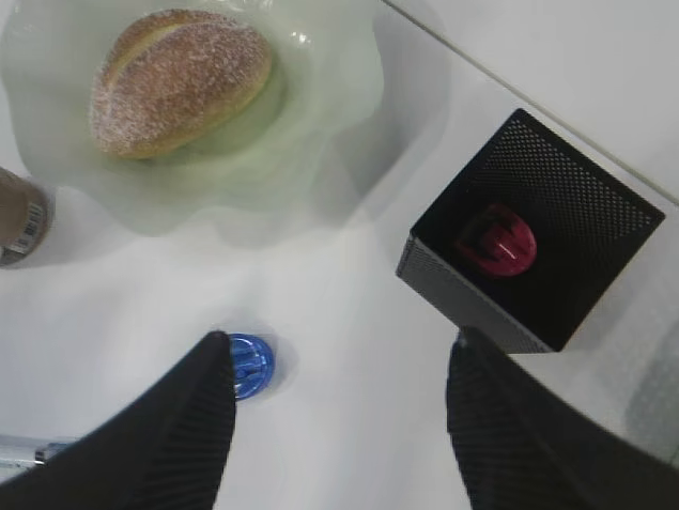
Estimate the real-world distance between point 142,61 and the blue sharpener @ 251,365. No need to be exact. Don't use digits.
Eighteen centimetres
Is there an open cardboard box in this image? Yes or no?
No
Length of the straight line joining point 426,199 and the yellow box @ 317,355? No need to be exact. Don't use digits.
No yellow box in this image
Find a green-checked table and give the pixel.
Can't see any green-checked table
